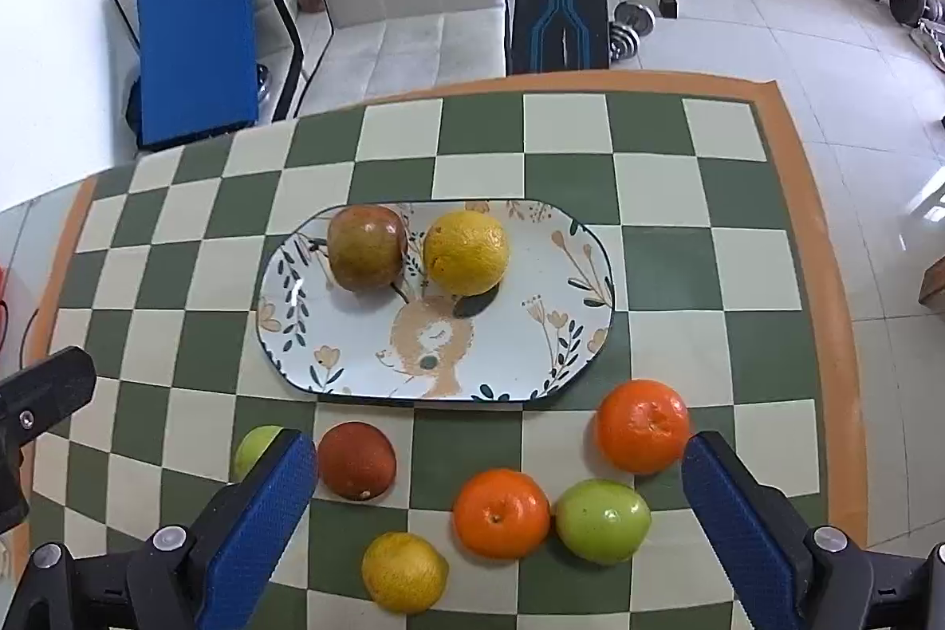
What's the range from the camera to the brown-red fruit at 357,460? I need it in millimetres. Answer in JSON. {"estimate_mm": 299}
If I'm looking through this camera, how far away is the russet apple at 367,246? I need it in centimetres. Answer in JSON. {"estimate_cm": 34}
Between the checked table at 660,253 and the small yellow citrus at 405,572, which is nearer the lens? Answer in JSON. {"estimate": "small yellow citrus"}
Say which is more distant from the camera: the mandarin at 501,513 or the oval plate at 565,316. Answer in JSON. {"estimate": "oval plate"}
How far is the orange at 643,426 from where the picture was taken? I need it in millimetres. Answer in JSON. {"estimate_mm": 294}
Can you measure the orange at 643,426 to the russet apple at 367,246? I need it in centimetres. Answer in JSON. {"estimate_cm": 22}
